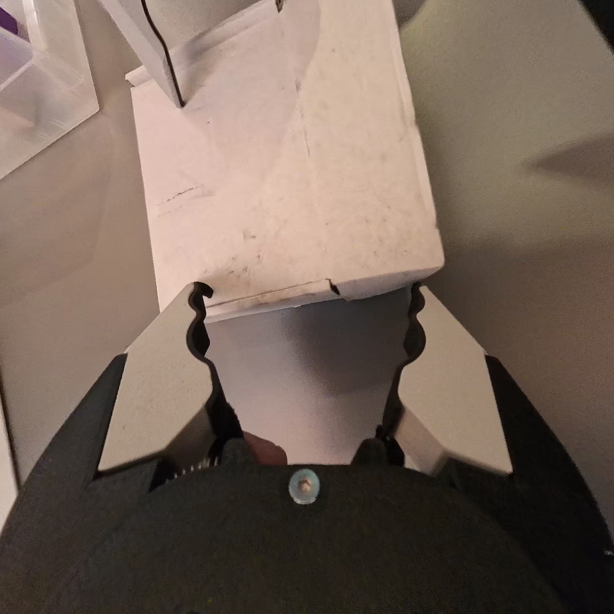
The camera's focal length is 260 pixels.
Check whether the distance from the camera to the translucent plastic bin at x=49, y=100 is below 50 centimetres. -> yes
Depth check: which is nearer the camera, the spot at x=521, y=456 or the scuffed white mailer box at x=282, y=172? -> the spot at x=521, y=456
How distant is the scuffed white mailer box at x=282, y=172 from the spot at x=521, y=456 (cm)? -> approximately 14.0 centimetres
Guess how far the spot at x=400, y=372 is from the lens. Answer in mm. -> approximately 78 millimetres
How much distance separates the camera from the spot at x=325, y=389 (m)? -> approximately 0.176 metres
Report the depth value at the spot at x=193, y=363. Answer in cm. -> approximately 8.1 centimetres
